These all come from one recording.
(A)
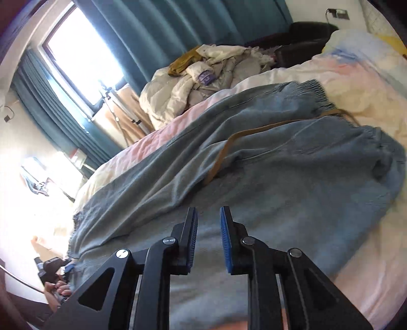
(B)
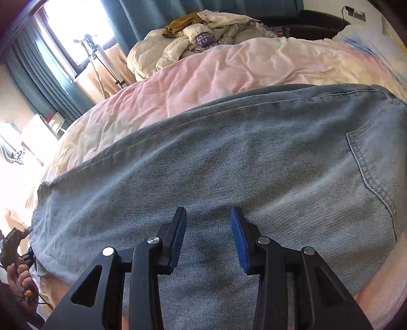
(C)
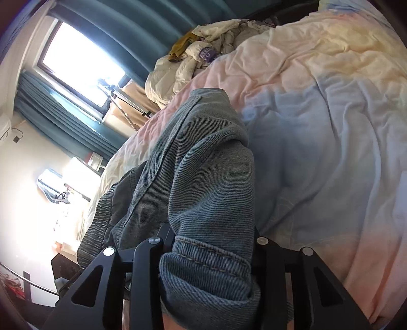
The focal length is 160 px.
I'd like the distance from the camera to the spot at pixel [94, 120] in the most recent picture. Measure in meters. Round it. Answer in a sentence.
From where the picture was taken, the spot at pixel [94, 120] in the most recent picture is about 1.33 m away.
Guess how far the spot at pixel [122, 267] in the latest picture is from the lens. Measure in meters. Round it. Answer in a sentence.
The camera depth at the spot at pixel [122, 267] in the latest picture is 0.06 m.
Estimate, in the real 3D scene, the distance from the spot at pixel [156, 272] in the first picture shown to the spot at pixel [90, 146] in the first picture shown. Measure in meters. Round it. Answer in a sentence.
Taking depth into account, the spot at pixel [156, 272] in the first picture shown and the spot at pixel [90, 146] in the first picture shown are 1.90 m apart.
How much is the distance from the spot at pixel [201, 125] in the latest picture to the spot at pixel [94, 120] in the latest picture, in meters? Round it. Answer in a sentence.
The segment joining the spot at pixel [201, 125] in the latest picture and the spot at pixel [94, 120] in the latest picture has a length of 1.82 m.
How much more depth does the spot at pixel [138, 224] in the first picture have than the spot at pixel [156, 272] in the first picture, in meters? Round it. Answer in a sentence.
Subtracting the depth of the spot at pixel [156, 272] in the first picture from that of the spot at pixel [138, 224] in the first picture gives 0.26 m.
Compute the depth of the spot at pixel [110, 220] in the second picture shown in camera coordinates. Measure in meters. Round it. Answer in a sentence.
Along the camera's viewing axis, the spot at pixel [110, 220] in the second picture shown is 0.16 m out.
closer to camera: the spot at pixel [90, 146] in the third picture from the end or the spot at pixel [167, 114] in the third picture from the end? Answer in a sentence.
The spot at pixel [90, 146] in the third picture from the end and the spot at pixel [167, 114] in the third picture from the end differ in depth, and the closer of them is the spot at pixel [167, 114] in the third picture from the end.
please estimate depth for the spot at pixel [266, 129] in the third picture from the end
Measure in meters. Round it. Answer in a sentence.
The camera sees the spot at pixel [266, 129] in the third picture from the end at a depth of 0.25 m.
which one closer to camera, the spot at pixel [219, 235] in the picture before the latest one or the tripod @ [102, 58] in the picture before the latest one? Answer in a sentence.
For the spot at pixel [219, 235] in the picture before the latest one versus the tripod @ [102, 58] in the picture before the latest one, closer to the camera is the spot at pixel [219, 235] in the picture before the latest one.
